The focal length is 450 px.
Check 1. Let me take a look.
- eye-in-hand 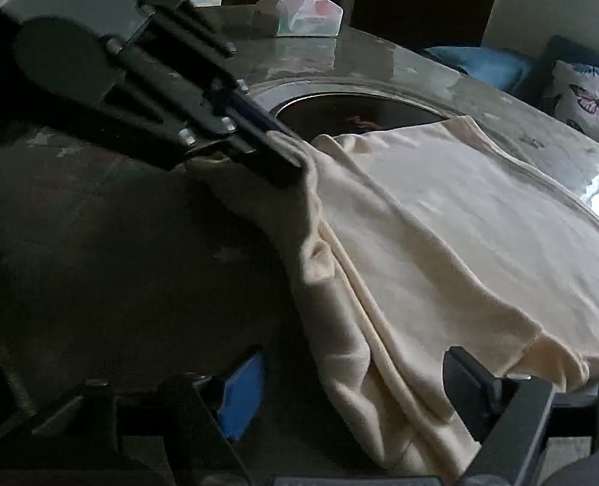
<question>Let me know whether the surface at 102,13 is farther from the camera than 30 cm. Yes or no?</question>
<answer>no</answer>
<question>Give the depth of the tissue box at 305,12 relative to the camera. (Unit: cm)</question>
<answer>approximately 63 cm</answer>
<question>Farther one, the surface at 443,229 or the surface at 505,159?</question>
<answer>the surface at 505,159</answer>
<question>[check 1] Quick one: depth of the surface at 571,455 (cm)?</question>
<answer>approximately 15 cm</answer>
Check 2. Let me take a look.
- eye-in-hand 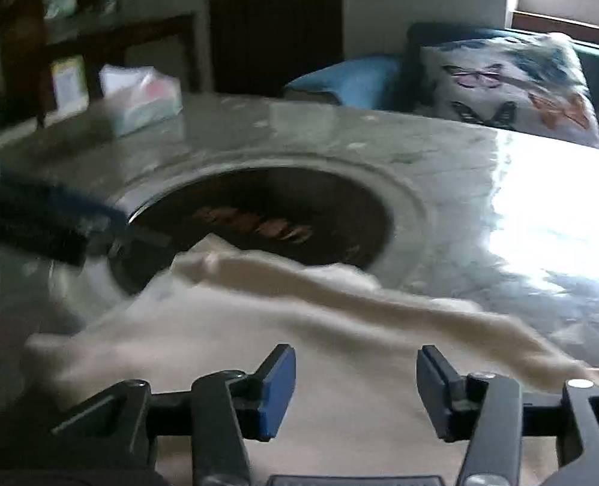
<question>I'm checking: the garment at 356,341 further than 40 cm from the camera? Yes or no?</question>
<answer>no</answer>
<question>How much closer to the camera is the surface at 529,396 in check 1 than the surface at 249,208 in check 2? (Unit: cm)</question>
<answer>31 cm</answer>
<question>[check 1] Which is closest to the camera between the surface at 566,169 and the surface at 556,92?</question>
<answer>the surface at 566,169</answer>
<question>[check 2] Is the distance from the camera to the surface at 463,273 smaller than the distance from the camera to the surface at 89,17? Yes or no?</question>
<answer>yes</answer>
